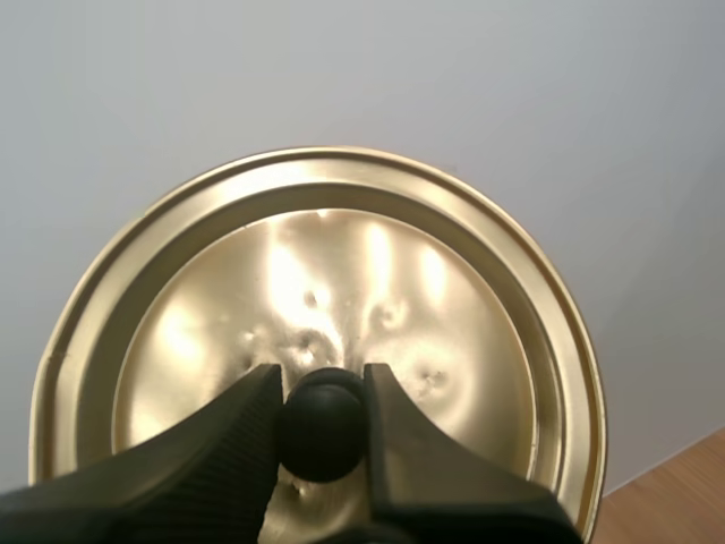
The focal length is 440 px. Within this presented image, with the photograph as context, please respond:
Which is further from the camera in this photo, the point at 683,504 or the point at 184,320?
the point at 683,504

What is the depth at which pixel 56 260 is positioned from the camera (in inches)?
12.71

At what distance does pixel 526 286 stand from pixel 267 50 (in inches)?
10.21

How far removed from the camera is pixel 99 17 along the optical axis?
0.276 m

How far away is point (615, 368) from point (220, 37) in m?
0.522

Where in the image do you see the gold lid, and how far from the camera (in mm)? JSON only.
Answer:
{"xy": [341, 273], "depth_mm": 148}

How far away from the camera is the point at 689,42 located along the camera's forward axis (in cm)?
37.5

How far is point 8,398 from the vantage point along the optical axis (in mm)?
359

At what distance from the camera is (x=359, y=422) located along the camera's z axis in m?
0.112

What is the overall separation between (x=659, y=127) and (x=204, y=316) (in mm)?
435

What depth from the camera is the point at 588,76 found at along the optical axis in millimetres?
366

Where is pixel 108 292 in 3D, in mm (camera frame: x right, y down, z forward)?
(-81, 7, 135)

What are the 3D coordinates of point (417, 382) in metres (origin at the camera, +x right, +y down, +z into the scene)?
(0.015, 0.037, 0.145)

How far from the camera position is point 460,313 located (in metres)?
0.148

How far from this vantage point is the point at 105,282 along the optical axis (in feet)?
0.443

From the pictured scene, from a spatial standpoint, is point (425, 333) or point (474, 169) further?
point (474, 169)

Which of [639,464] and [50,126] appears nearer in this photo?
[50,126]

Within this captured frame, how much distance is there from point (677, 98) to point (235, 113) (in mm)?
384
